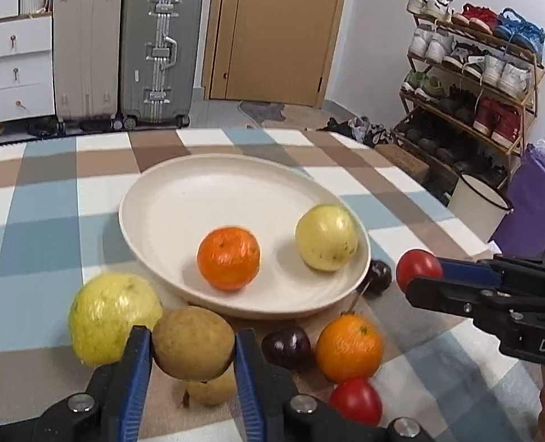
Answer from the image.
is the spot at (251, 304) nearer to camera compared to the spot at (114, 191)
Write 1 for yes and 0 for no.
1

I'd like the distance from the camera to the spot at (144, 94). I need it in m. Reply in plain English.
It's about 1.437 m away.

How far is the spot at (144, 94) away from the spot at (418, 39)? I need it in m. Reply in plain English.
Looks like 1.332 m.

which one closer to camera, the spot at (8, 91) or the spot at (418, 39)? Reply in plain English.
The spot at (8, 91), it seems.

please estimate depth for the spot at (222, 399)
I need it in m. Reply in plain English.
0.154 m.

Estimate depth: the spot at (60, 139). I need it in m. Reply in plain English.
The spot at (60, 139) sits about 0.361 m away.

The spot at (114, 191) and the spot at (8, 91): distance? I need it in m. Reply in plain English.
Somewhere around 1.397 m.

